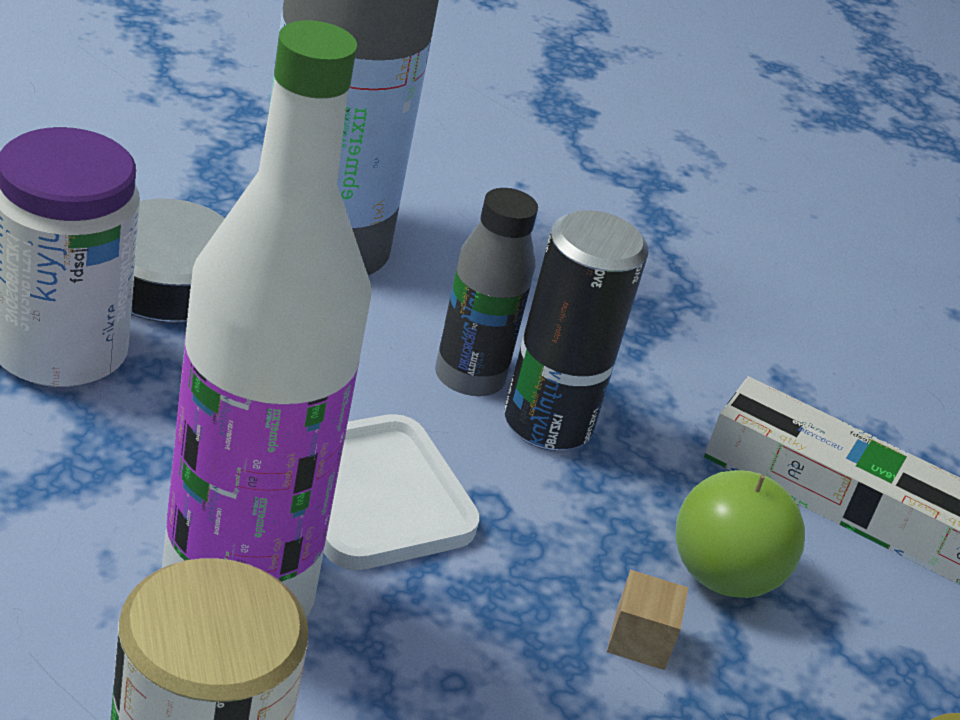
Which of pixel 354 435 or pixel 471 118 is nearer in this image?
pixel 354 435

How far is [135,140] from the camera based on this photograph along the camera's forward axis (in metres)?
1.113

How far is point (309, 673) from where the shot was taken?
784mm

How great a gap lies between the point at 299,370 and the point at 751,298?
489 mm

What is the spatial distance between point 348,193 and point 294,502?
299 millimetres

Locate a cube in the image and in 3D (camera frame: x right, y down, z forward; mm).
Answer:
[647,620], at (82, 127, 812)

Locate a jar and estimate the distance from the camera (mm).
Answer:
(66, 255), 846 mm

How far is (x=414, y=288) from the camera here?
3.417 ft

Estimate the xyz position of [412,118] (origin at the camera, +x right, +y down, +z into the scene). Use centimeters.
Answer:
(-4.0, -14.4, 99.0)

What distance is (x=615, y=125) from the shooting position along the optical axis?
125.5 centimetres

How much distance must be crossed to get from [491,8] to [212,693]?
85.8 centimetres

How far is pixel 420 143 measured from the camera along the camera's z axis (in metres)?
1.180

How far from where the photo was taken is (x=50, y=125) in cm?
110.8

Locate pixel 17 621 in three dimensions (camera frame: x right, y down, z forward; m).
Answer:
(-0.215, 0.122, 0.775)

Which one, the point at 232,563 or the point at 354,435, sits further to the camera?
the point at 354,435

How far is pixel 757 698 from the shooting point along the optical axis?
825mm

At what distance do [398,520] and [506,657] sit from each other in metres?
0.100

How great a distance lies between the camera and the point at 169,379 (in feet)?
3.049

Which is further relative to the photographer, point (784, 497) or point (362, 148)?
point (362, 148)
